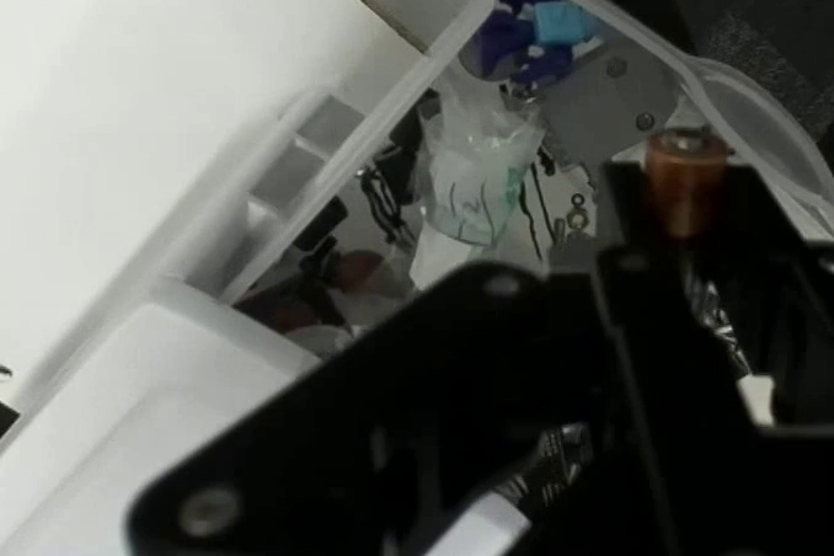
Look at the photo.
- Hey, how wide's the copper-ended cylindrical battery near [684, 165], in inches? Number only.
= 0.5
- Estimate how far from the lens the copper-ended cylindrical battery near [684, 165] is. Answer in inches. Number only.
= 5.9
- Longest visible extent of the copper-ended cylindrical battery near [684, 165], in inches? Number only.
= 0.8
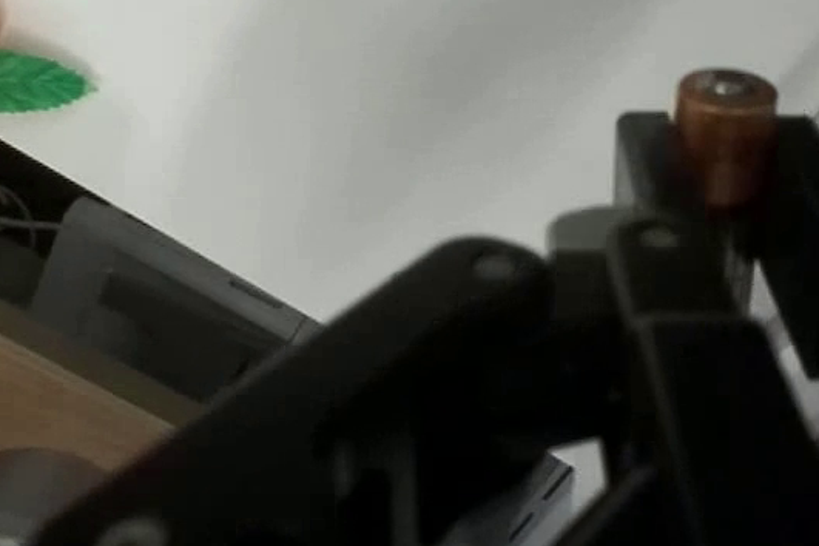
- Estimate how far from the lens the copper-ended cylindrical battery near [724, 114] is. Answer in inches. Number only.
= 5.9
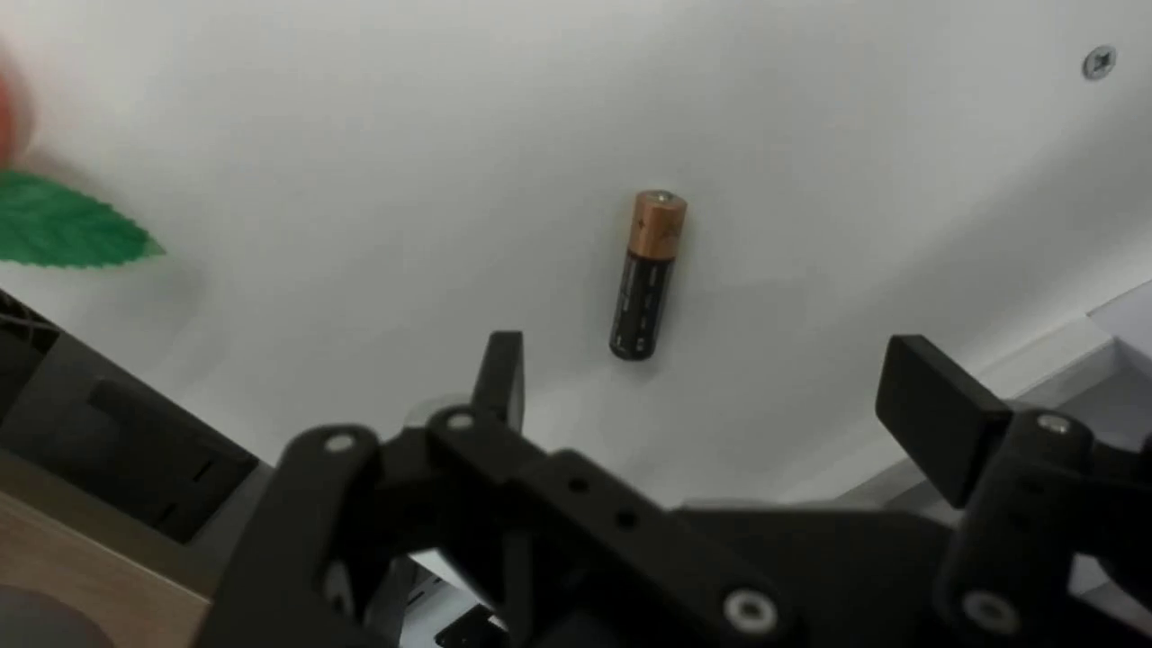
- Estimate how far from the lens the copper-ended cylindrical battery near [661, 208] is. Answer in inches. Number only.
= 6.8
